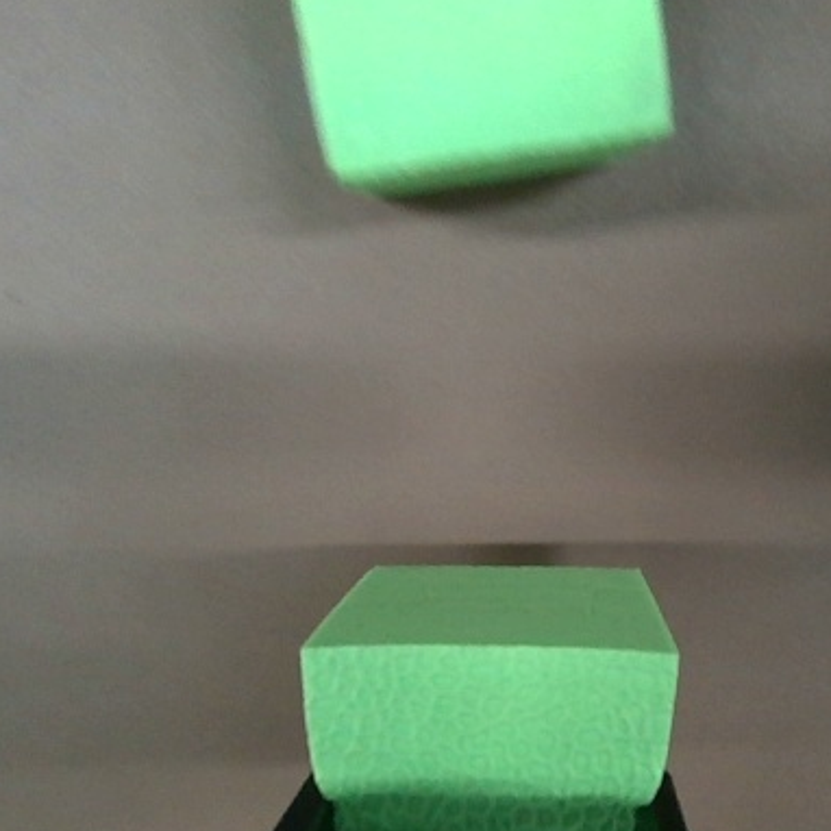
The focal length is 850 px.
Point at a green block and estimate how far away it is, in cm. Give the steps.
Pixel: (442, 85)
Edges: (312, 90), (668, 90)
Apparent span = 668 - 312 = 356 px
Real span ~ 6.0 cm
Distance from the camera = focal length * real span / apparent span = 850 * 6.0 / 356 = 14.3 cm
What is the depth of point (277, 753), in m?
0.239
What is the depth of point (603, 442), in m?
0.221
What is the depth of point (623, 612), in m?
0.153
